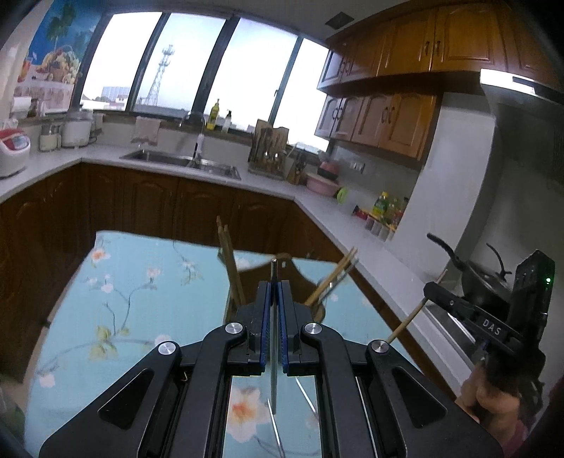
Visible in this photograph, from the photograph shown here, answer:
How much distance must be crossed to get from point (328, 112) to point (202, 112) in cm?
107.6

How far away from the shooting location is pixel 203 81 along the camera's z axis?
4.888 feet

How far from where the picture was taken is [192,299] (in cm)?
42.3

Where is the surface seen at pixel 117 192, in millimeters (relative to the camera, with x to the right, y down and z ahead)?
(-938, -239, 1067)

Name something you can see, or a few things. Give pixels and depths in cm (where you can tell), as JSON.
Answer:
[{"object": "rice cooker", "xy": [12, 150]}, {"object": "sink", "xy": [183, 162]}, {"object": "wok", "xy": [483, 282]}, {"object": "thin metal chopstick", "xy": [273, 338]}, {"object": "blue floral tablecloth", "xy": [140, 299], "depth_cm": 36.4}]

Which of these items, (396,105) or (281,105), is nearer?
(396,105)

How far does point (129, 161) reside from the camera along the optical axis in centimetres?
104.1

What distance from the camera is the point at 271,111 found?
175.9cm

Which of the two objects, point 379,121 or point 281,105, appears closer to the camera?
point 379,121

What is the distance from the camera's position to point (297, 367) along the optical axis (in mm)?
63

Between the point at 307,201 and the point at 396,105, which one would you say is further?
the point at 307,201

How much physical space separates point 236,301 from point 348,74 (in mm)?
1609

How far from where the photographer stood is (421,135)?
0.77 metres

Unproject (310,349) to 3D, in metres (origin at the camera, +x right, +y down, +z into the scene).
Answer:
(0.014, 0.042, 0.069)

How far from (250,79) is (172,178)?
1.20 meters

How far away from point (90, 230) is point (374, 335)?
1646 millimetres

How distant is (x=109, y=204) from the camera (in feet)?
3.55

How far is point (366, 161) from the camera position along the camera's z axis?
5.089ft
